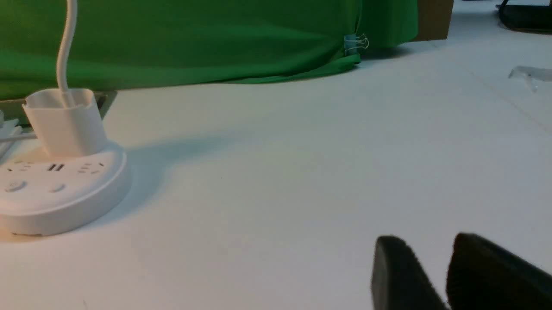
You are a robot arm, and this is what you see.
> Straight-line distance, the spot at <519, 292> to the spot at <137, 120> (centimeters)?
51.5 cm
> Report the depth value at the spot at <136, 245>. Report lengths in centimeters.
33.6 cm
> Tell me how far into the scene the spot at <128, 244> sits, measured from the camera. Report lengths in centimeters.
33.6 cm
> Camera distance of the spot at <137, 120> (centimeters)?
52.7 cm
> Depth of the spot at <252, 113> from the viewer (centimeters)?
53.5 cm
